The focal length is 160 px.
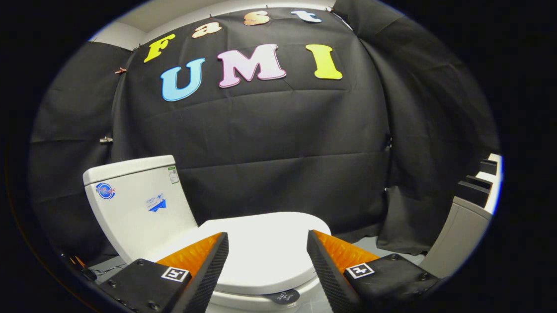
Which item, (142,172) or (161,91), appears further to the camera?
(161,91)

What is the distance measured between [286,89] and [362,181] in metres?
0.694

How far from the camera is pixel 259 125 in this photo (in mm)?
789

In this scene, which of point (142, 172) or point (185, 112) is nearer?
point (142, 172)

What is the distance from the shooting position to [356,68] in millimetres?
767

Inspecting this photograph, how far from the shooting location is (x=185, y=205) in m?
0.493

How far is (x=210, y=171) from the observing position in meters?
0.792

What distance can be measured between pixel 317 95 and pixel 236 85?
0.425 metres

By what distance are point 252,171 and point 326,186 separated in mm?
392

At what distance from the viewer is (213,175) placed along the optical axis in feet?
2.604

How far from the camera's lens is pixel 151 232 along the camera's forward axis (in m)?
0.294

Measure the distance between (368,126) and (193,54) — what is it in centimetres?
120.3

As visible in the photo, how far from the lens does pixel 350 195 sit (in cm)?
81.6

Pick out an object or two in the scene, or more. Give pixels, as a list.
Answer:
- small dark round tag [286,296]

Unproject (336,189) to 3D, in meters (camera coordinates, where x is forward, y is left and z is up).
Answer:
(0.812, -0.309, -0.195)

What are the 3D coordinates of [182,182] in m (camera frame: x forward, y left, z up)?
(0.790, 0.536, -0.157)

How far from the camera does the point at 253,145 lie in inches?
31.20
